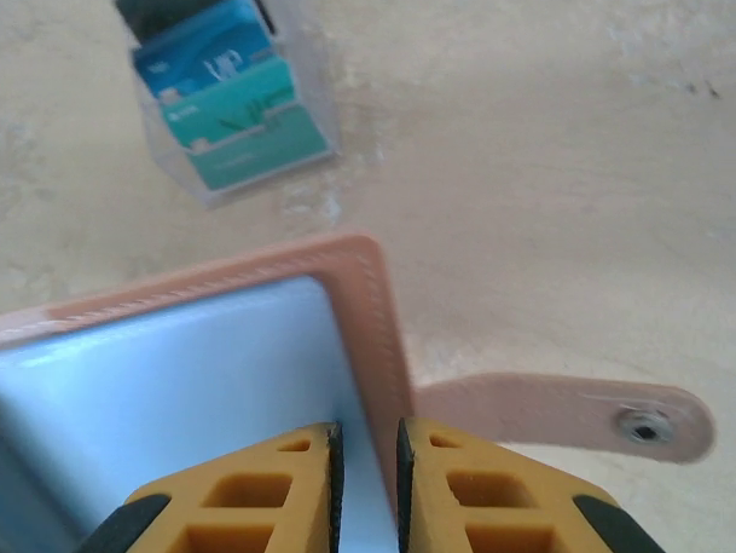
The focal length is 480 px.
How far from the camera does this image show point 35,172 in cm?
39.5

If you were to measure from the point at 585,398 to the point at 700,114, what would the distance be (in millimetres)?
144

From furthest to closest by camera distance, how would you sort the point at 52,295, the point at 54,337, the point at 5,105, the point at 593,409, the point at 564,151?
the point at 5,105 > the point at 52,295 > the point at 564,151 > the point at 593,409 > the point at 54,337

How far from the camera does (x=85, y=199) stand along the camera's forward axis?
0.37 m

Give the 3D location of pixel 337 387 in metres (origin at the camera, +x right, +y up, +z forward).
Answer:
(-0.005, -0.020, 0.087)

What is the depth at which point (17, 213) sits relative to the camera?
0.40 meters

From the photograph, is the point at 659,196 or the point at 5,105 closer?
the point at 659,196

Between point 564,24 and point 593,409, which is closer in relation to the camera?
point 593,409

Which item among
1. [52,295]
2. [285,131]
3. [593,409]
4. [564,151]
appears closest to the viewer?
[593,409]

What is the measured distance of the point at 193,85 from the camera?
283mm

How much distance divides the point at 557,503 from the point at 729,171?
0.22 meters

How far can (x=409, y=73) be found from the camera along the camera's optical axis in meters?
0.28

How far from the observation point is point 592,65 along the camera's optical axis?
242 mm

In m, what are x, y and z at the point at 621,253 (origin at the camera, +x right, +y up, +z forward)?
(0.121, 0.011, 0.226)

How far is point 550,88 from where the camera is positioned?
249 mm

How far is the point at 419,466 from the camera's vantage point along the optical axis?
0.236 ft

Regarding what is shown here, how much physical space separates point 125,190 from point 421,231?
0.763ft

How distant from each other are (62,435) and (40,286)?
34.6 centimetres

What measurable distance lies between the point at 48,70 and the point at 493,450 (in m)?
0.49

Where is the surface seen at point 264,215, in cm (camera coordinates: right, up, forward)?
(-6.6, 3.9, 30.4)

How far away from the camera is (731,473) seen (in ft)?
0.65
